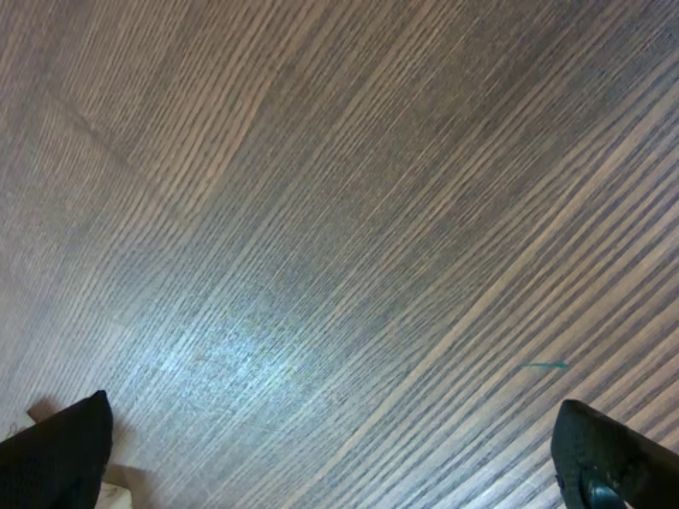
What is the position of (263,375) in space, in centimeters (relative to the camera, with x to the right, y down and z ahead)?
(-3.7, 5.9, 22.2)

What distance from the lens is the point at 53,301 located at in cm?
24.9

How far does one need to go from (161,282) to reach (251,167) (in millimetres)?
76

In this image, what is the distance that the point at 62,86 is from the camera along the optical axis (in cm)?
21.8

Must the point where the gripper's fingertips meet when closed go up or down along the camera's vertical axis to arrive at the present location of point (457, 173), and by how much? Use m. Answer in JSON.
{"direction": "up", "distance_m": 0.066}

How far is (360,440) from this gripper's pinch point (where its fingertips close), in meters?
0.132

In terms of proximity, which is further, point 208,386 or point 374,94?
point 208,386

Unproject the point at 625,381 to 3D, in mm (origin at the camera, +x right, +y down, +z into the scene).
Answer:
(111, 49, 178)

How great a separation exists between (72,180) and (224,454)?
0.161 metres

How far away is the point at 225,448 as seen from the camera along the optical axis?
0.782 feet

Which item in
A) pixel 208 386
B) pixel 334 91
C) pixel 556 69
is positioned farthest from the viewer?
pixel 208 386

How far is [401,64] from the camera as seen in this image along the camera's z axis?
175 mm

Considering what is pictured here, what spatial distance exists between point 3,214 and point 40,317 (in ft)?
0.197

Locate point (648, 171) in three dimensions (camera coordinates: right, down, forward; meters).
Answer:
(0.108, -0.029, 0.161)

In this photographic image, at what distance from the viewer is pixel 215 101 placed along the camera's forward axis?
0.198 metres

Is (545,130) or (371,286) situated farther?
(371,286)

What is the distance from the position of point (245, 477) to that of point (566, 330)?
174mm

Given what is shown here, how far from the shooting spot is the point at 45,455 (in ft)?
0.239

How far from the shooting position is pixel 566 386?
18.5 centimetres

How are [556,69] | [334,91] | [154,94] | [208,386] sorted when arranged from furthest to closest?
[208,386]
[154,94]
[334,91]
[556,69]

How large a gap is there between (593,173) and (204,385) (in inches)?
7.83

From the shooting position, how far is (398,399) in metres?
0.205

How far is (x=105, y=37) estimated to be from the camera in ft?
0.676

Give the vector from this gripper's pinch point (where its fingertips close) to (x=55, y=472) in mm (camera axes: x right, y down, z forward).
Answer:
(-46, 2, -19)

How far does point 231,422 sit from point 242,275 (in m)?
0.079

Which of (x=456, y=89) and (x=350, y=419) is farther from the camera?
(x=350, y=419)

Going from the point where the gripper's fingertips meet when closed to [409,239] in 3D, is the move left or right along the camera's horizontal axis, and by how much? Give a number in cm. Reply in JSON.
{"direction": "right", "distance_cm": 3.0}
